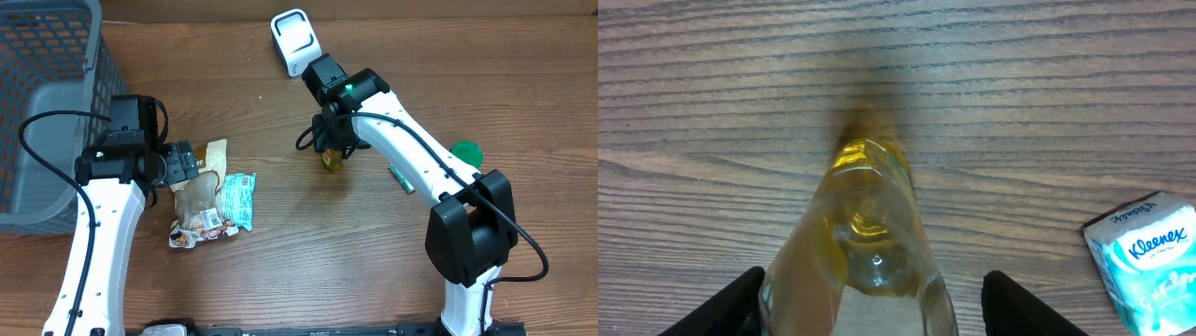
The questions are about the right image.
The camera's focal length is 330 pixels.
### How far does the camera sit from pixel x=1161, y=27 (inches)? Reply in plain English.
The depth is 7.0 inches.

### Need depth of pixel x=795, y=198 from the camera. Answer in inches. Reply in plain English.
Roughly 7.5 inches.

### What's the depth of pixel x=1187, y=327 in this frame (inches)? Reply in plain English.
7.7 inches or so.

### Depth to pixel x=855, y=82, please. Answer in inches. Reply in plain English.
About 7.0 inches.

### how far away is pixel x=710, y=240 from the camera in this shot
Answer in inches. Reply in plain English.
7.7 inches from the camera.

